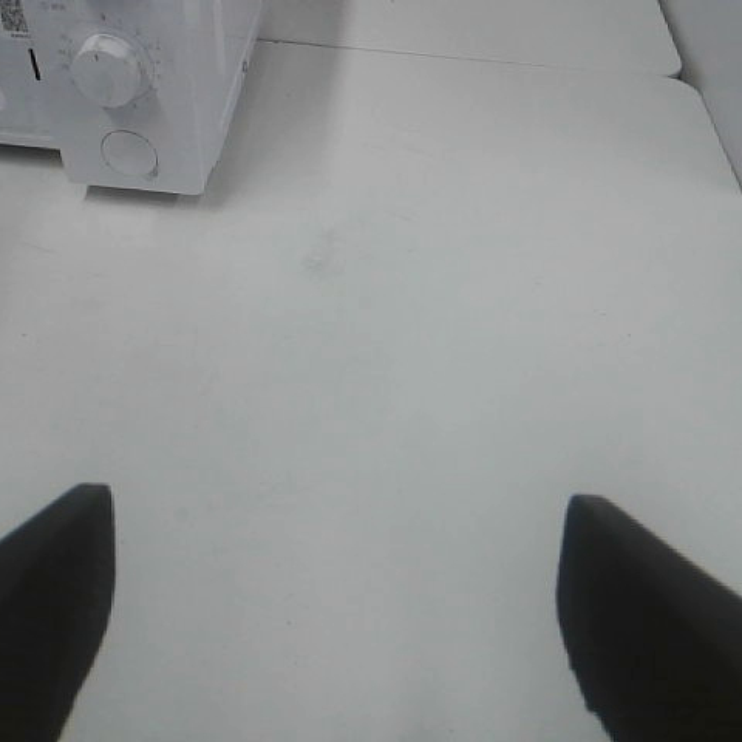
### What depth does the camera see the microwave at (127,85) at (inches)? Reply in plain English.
The microwave at (127,85) sits 17.5in from the camera.

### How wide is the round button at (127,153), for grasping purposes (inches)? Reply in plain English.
A grasp on the round button at (127,153) requires a jaw opening of about 1.3in.

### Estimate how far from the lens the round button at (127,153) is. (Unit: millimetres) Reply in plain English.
The distance from the camera to the round button at (127,153) is 499mm.

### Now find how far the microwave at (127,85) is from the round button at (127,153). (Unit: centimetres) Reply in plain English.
The round button at (127,153) and the microwave at (127,85) are 6.1cm apart.

